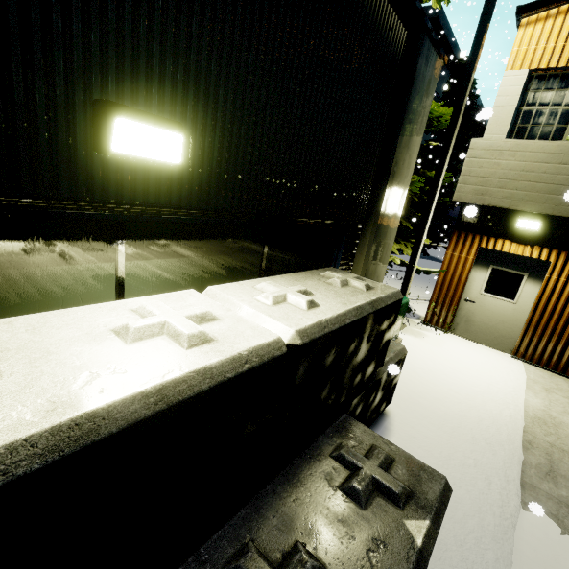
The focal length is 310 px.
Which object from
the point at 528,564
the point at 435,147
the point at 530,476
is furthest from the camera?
the point at 435,147

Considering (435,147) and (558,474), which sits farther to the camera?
(435,147)

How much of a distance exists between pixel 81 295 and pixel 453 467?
4.39 m

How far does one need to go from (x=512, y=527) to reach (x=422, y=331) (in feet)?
17.2

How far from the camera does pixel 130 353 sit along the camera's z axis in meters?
1.37

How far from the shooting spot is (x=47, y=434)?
3.07 ft

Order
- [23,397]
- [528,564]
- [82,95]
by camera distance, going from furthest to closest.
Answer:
[528,564], [82,95], [23,397]

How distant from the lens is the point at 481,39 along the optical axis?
6.23m

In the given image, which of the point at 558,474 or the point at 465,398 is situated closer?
the point at 558,474

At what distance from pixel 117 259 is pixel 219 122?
4.12 ft

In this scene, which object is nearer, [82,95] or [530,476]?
[82,95]

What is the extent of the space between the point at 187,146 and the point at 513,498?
4.96m

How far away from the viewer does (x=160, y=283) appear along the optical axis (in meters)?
2.52

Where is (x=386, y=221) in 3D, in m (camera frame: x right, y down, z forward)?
(1.61, -1.00, 4.82)

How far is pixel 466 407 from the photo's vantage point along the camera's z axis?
501 cm

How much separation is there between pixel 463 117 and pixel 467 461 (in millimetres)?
22868

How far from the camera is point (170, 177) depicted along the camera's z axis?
7.13 feet

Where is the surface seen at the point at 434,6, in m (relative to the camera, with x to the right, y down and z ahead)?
(3.73, -6.92, 7.64)

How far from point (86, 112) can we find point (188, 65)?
0.75 meters

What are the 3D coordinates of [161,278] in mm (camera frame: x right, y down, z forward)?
(-996, -47, 2512)

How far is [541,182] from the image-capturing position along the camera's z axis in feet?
22.3

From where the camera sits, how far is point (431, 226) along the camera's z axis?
874 inches

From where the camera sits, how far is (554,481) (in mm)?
3986
